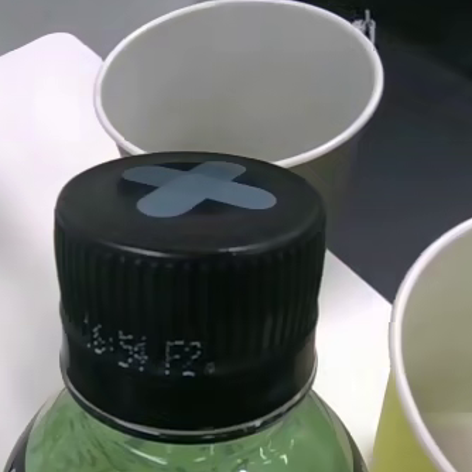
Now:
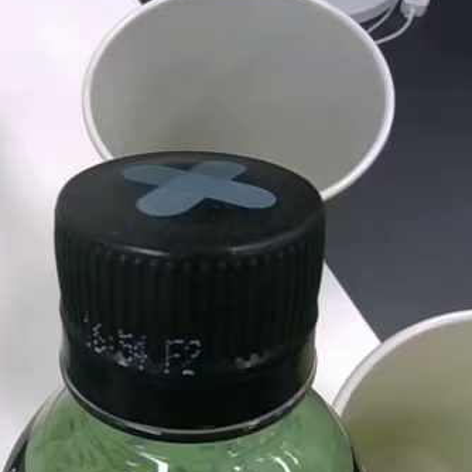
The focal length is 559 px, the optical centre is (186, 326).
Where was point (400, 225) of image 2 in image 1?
[392, 262]
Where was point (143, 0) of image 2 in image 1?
hidden
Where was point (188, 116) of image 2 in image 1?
[186, 137]
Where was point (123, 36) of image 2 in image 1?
[122, 55]
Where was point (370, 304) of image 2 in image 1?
hidden
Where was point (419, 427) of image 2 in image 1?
out of view
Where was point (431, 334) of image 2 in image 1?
[471, 236]
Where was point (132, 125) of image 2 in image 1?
[137, 142]
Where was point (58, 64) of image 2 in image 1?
[53, 134]
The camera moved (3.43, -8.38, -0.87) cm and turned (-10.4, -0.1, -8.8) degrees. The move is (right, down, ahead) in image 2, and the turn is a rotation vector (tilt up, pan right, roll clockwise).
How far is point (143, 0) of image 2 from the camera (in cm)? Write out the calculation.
Match in image 1: hidden, so can't triangulate
Estimated depth ~ 180.9 cm
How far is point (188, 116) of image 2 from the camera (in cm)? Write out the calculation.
Match in image 1: (186, 137)
Lens distortion: small
Corrected for the turn = (186, 137) rotated by (10.4, 0.1, 8.8) degrees = (227, 18)
Disparity in y = 18 - 116 = -98 px
Pixels from centre = 18 - 326 = -308 px
Depth = (focal length * move down - pixels from centre * move ahead) / disparity = (559 * (-8.38) - (-308) * (-0.87)) / (-98) = (-4684.42 - 267.96) / (-98) = -4952.38 / (-98) = 50.5 cm
